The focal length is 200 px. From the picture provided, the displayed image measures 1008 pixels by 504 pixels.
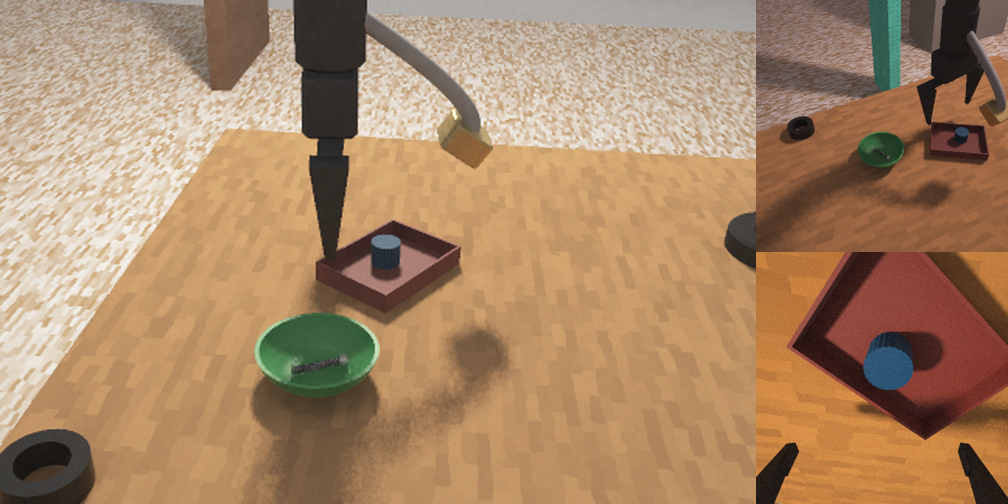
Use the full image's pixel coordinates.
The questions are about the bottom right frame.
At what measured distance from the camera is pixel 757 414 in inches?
6.32

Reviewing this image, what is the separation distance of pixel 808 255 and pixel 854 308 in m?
0.031

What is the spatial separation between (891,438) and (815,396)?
0.225ft

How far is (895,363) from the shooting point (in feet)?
0.319

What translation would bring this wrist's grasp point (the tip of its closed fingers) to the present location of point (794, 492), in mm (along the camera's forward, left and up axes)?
(108, 95, -87)

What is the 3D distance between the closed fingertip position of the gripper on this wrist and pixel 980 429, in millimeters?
85

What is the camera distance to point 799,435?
0.171 m

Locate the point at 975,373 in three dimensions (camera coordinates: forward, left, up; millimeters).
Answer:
(119, -58, 3)

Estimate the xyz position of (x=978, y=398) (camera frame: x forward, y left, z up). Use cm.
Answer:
(11.5, -5.8, -1.2)

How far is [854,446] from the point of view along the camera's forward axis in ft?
0.567

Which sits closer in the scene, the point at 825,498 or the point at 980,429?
the point at 980,429

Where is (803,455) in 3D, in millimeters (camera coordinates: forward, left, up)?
(186, 71, -71)

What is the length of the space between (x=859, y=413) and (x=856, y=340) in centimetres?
6.0

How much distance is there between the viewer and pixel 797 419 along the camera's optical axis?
0.525 feet

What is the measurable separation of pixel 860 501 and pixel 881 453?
9.2 cm

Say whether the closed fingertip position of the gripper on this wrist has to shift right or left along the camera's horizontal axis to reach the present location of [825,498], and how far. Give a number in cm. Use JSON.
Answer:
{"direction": "left", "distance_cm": 6.1}

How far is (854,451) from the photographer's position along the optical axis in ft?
0.579

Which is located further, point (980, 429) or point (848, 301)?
point (980, 429)

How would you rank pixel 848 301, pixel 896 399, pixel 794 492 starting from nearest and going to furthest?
pixel 848 301
pixel 896 399
pixel 794 492

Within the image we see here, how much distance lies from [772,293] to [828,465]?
0.502 ft

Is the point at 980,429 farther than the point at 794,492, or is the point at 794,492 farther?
the point at 794,492

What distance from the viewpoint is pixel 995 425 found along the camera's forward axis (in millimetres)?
146

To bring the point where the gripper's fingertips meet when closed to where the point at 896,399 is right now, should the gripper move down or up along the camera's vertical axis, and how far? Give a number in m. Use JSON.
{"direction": "up", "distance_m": 0.026}

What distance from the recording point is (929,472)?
18.5 cm

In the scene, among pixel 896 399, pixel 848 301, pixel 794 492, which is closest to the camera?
pixel 848 301

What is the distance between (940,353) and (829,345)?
6.5 cm

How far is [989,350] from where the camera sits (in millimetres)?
110
